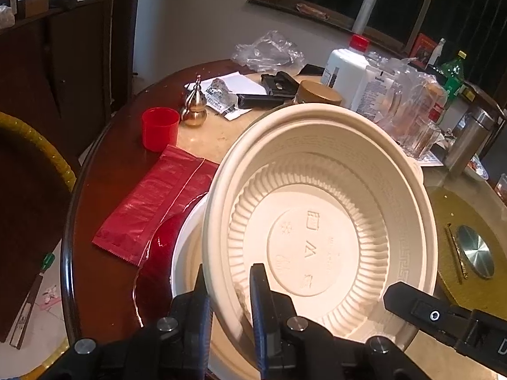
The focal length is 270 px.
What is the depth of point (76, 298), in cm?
21.5
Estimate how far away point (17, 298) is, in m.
0.773
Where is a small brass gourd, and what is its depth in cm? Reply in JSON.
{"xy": [194, 104], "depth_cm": 40.5}
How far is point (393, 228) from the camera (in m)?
0.161
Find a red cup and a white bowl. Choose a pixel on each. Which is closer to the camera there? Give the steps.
Red cup: pixel (159, 127), depth ~ 34.7 cm
White bowl: pixel (186, 259), depth ~ 14.5 cm
Compare the depths: 14.5 < 34.7
Closer to the camera: white bowl
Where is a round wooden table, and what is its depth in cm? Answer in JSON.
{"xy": [84, 211], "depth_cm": 28.0}
